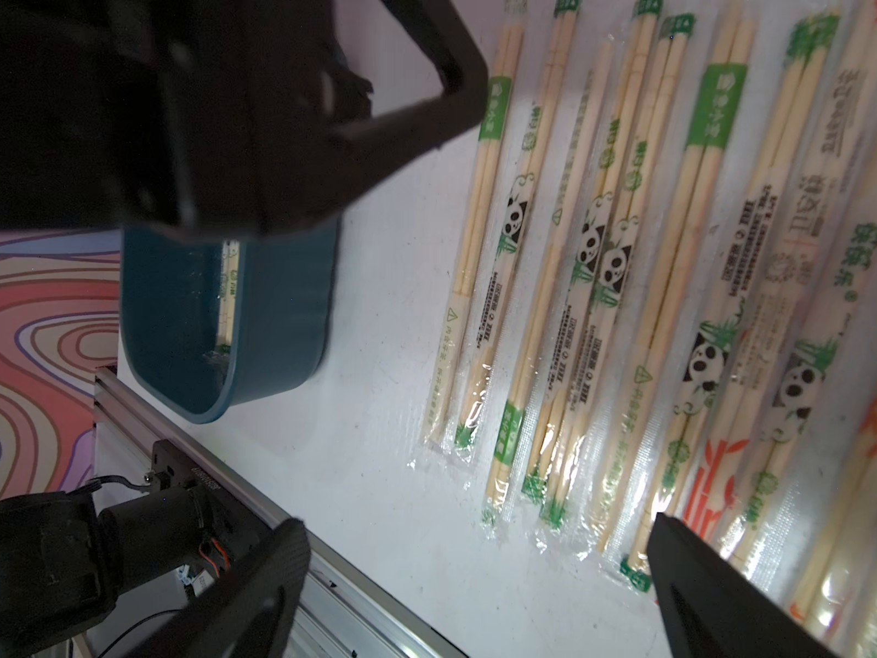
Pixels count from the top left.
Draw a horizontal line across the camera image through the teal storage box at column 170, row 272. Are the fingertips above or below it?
The fingertips appear below the teal storage box at column 170, row 272 in the camera image.
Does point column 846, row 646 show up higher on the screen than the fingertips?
No.
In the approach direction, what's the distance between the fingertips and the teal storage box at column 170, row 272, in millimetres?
About 213 mm.
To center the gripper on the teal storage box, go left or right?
From what I can see, left.
